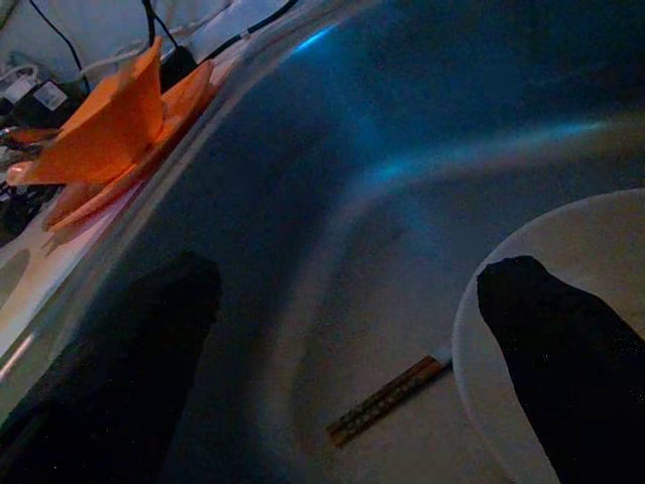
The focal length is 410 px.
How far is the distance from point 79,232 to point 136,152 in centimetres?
9.3

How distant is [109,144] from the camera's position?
366 millimetres

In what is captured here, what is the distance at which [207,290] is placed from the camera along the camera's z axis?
0.306 ft

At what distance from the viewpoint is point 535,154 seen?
0.340 m

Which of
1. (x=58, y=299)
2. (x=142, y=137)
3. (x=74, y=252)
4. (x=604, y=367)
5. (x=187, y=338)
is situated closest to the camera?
(x=604, y=367)

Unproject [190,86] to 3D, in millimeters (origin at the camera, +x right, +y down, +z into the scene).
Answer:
(-139, -156, 417)

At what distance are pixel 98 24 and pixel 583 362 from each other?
0.703 metres

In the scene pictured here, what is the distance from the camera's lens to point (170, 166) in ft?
1.091

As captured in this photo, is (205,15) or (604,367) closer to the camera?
(604,367)

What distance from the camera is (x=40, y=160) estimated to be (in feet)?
1.085

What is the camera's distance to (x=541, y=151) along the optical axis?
33.7 cm

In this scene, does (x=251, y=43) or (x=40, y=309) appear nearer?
(x=40, y=309)

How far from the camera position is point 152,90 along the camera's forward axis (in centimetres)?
37.6

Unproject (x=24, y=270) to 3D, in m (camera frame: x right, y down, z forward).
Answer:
(-0.297, 0.034, 0.395)

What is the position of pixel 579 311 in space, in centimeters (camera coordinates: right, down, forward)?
(4.5, 1.3, 7.1)

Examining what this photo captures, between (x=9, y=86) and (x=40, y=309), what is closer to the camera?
(x=40, y=309)

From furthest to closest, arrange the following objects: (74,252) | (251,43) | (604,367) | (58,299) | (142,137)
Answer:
(251,43), (142,137), (74,252), (58,299), (604,367)

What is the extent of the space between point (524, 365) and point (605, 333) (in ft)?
0.070

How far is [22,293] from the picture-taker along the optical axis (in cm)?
34.2

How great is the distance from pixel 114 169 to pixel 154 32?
0.206 meters

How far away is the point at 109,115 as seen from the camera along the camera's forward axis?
0.344 m

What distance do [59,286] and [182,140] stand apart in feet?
0.491

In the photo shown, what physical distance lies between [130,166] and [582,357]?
416 millimetres
